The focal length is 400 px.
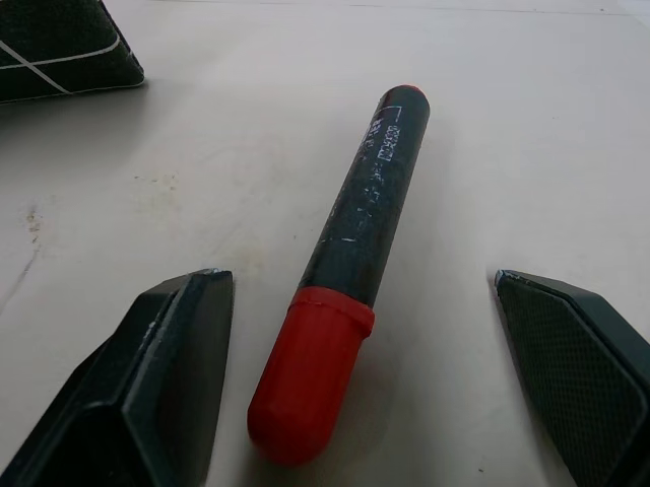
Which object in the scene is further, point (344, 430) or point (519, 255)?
point (519, 255)

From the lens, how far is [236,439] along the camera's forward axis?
81 millimetres

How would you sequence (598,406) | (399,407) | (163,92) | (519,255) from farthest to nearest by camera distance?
(163,92), (519,255), (399,407), (598,406)

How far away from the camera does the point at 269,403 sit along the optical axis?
0.071 m

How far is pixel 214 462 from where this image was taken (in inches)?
3.09

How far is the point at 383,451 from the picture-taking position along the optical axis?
79 mm

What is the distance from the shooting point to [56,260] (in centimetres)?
11.0

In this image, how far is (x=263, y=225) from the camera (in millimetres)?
118

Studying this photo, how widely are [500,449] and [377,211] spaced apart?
5.7cm

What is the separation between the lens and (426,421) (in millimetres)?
83

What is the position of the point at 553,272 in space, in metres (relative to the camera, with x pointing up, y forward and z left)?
(-0.009, 0.108, -0.063)

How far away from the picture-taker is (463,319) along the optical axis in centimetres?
9.8

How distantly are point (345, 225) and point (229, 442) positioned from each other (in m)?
0.052

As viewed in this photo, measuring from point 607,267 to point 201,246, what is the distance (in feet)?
0.371

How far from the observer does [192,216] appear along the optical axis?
121 mm

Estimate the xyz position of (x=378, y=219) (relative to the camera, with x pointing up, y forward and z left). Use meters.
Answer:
(0.005, 0.094, -0.014)

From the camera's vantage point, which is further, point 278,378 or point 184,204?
point 184,204

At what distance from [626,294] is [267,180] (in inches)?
4.19

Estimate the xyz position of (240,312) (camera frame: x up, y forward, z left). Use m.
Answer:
(-0.018, 0.099, 0.019)

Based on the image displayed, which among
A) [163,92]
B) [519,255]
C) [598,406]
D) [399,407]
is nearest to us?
[598,406]

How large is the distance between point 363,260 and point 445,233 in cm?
4.0

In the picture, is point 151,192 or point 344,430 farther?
point 151,192

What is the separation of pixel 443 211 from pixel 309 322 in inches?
2.51
